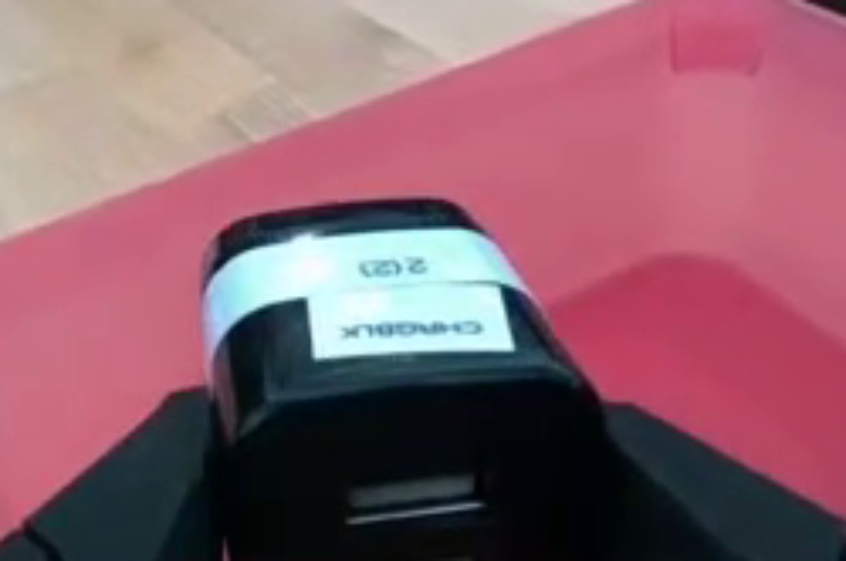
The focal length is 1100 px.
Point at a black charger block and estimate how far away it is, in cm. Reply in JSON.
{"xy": [394, 437], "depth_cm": 9.1}
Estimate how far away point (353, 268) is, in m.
0.10
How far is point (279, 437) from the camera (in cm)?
9.0
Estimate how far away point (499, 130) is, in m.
0.23
